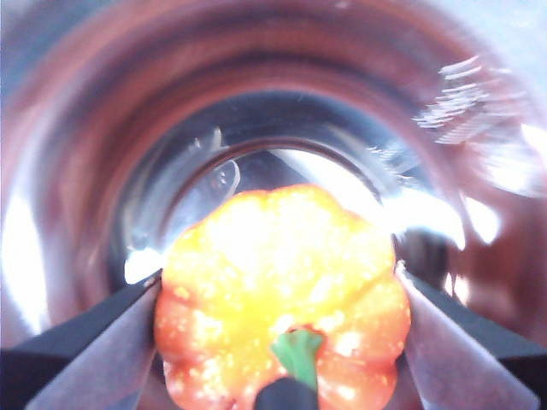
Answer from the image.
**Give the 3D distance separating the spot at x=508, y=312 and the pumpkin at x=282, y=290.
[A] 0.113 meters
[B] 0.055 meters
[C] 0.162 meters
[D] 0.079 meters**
A

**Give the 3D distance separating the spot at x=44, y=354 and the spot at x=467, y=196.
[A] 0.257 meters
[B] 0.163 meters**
B

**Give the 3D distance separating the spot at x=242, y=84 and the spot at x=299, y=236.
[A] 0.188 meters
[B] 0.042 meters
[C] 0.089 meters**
C

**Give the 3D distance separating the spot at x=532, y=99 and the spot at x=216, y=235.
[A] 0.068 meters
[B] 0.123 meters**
B

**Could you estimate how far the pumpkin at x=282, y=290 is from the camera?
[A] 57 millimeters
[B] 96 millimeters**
B

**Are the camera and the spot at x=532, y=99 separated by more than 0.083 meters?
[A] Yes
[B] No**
A

